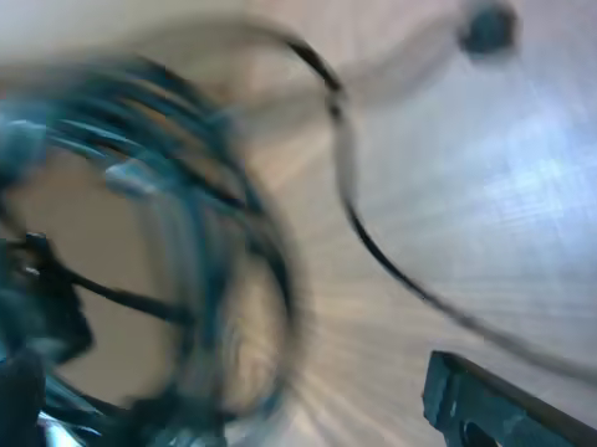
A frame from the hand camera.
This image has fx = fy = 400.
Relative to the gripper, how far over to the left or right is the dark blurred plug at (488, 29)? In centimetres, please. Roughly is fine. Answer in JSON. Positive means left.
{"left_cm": -12}
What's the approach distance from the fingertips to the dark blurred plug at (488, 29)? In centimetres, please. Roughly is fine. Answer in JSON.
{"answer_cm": 14}
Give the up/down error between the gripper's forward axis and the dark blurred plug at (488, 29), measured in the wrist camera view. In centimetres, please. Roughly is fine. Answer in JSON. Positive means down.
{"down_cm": -8}
